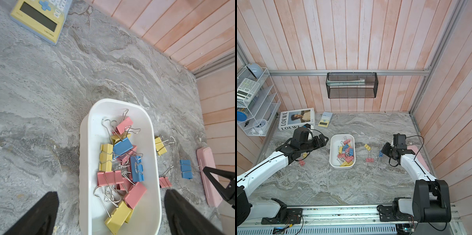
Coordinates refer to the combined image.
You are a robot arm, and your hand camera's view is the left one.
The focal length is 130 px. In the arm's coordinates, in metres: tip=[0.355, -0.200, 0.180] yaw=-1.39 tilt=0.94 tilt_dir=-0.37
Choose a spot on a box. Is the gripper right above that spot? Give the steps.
Box: pixel (85, 162)
Spot straight below the gripper: (55, 176)
Error right in the image ≈ 0.030 m
Error up in the image ≈ 0.020 m
Image right, in the arm's axes = (cos(yaw), sin(yaw)) = (cos(-1.39), sin(-1.39)) = (0.180, -0.984)
Image up, in the arm's axes = (-sin(yaw), cos(yaw)) = (0.984, 0.180)
Move = error right × image right + error up × image up = 0.030 × (0.180, -0.984) + 0.020 × (0.984, 0.180) = (0.025, -0.026) m
New position = tip + move = (0.355, -0.200) + (0.025, -0.026) = (0.380, -0.226) m
Length of the move = √(0.025² + (-0.026)²) = 0.036 m
Lined up (within 0.02 m)? 0.036 ≥ 0.02, so no
